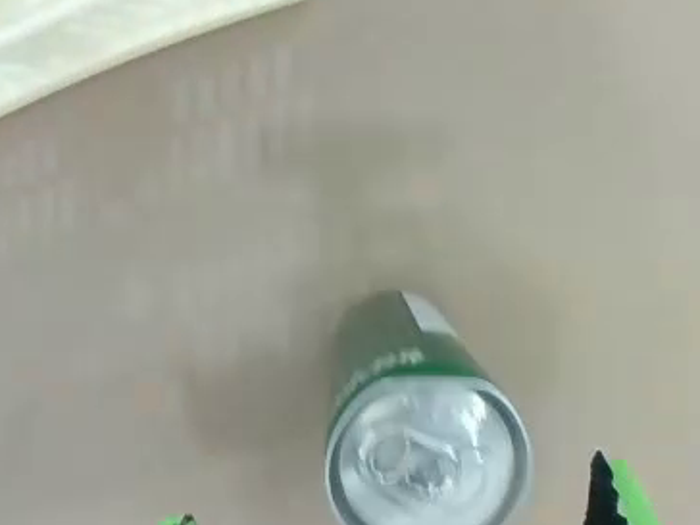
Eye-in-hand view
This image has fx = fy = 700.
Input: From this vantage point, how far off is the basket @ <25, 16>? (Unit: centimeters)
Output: approximately 18.8 centimeters
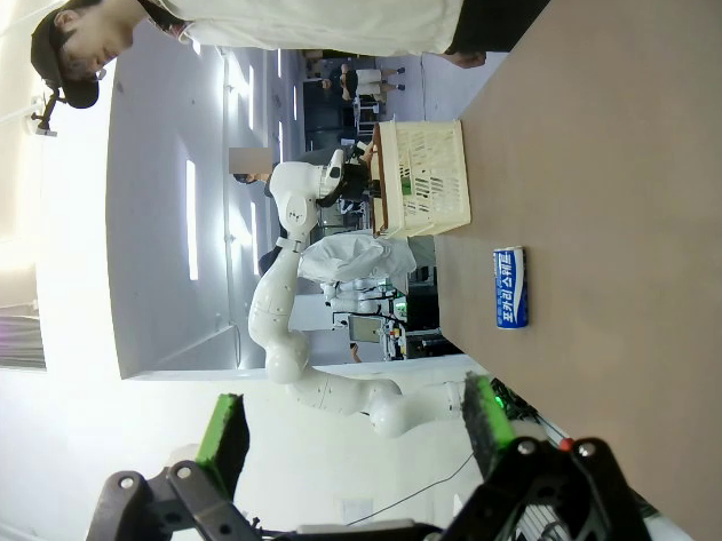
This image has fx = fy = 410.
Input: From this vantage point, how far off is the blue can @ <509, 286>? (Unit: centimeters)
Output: approximately 64.2 centimeters
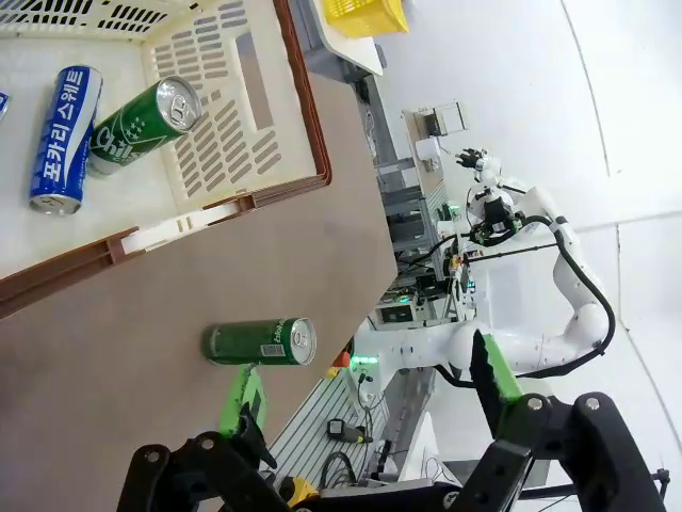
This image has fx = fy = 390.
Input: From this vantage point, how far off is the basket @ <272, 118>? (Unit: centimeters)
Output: approximately 35.4 centimeters
